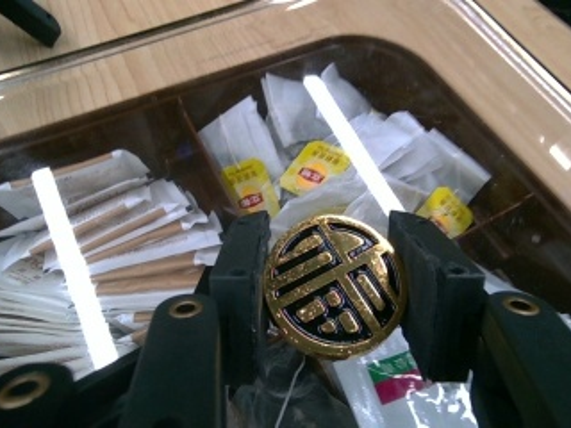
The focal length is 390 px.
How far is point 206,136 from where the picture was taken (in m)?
0.209

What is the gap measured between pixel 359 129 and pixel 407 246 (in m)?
0.125

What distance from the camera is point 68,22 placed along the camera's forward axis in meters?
0.301

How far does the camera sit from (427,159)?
0.628ft

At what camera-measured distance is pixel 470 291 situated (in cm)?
7.1

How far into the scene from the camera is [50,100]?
0.262 metres

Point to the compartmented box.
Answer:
(495,243)

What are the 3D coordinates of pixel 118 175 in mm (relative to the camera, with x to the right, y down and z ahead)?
(-78, -18, 183)

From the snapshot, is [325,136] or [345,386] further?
[325,136]

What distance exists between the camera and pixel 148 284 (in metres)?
0.159

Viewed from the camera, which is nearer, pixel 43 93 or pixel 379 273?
pixel 379 273

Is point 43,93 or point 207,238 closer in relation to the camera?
point 207,238

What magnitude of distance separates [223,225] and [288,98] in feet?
0.253

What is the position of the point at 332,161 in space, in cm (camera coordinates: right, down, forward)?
(2.3, -2.6, 18.8)

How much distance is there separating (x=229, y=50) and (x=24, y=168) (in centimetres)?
17.5

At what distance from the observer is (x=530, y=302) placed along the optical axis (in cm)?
6.7

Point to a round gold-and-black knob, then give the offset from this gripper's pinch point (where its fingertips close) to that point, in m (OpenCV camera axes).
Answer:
(332, 286), offset (-0.001, 0.010, -0.024)

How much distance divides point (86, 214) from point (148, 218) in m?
0.027

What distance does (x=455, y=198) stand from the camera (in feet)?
0.657
